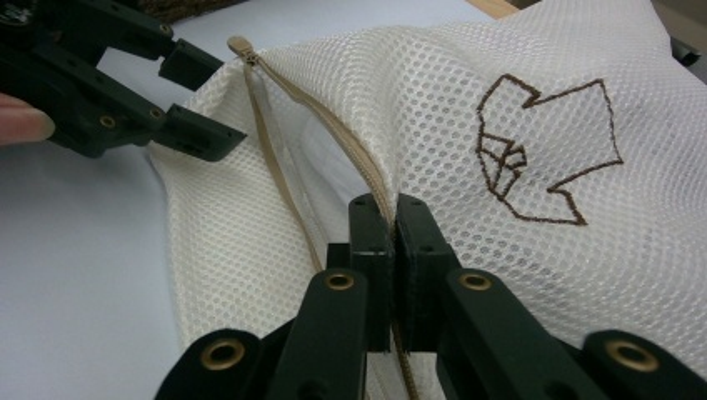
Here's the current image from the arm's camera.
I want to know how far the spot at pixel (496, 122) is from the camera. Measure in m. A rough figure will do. 0.13 m
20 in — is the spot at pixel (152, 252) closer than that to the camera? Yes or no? Yes
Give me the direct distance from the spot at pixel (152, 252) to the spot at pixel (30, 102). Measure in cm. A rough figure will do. 8 cm
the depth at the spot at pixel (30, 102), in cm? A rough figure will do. 14 cm
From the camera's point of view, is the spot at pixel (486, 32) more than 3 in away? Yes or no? Yes
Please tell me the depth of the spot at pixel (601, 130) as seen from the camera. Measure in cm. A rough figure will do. 15 cm
